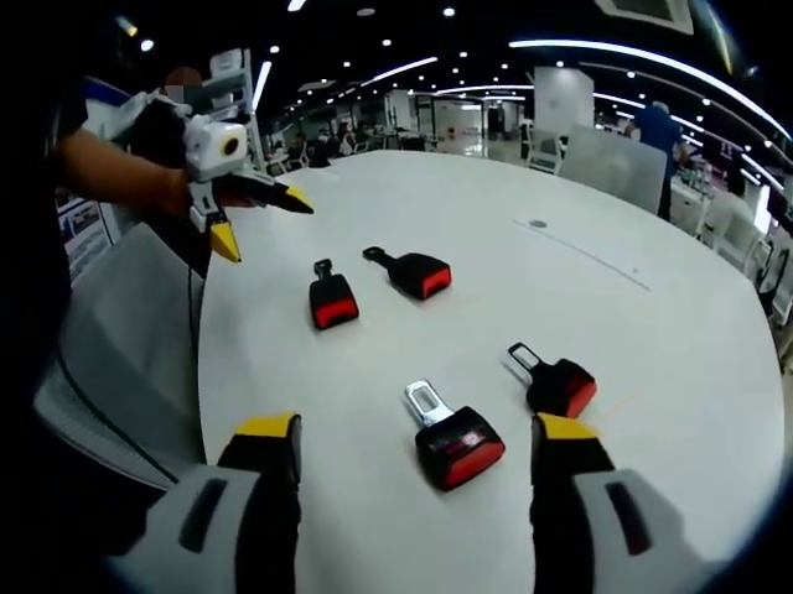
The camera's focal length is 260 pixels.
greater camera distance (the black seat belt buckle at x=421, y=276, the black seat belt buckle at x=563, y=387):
The black seat belt buckle at x=421, y=276.
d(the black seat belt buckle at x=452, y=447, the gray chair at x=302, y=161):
532.6cm.
